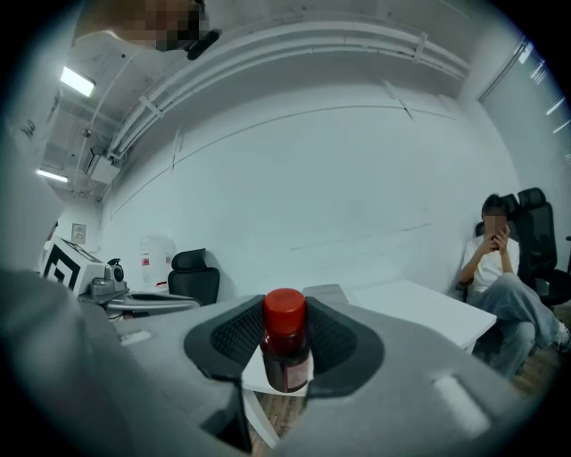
Input: Please determine how far apart the surface at (x=178, y=149) and the surface at (x=303, y=286) are. I need it in m.
Output: Approx. 1.958 m
Input: I'd like the distance from the camera to the surface at (x=227, y=159). I need it in m.
Output: Approx. 1.020 m
Input: What's the distance to the surface at (x=260, y=205) from the camera position, in m?
Output: Approx. 0.917 m
Input: How much distance separates the camera from the surface at (x=303, y=286), in m?
Output: Approx. 0.814 m
